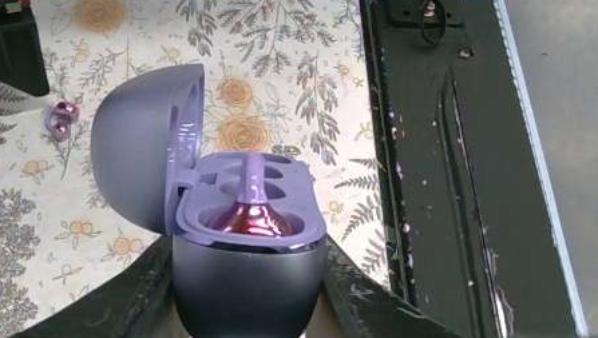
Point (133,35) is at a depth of 48.6 centimeters.
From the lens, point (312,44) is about 51.2 centimeters away.
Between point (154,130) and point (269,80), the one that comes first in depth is point (154,130).
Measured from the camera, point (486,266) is 44.9 centimeters away.
